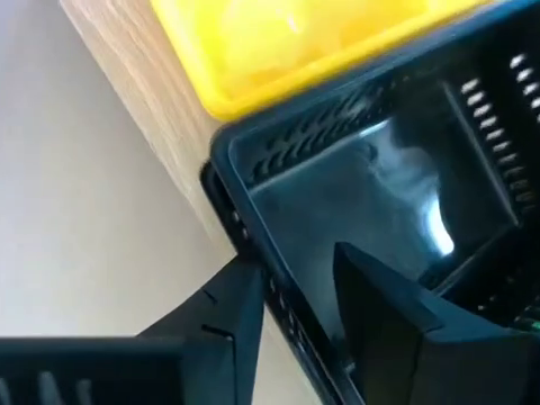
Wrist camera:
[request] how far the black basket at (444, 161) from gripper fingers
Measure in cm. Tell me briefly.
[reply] The Euclidean distance from the gripper fingertips to the black basket at (444, 161) is 12.4 cm.
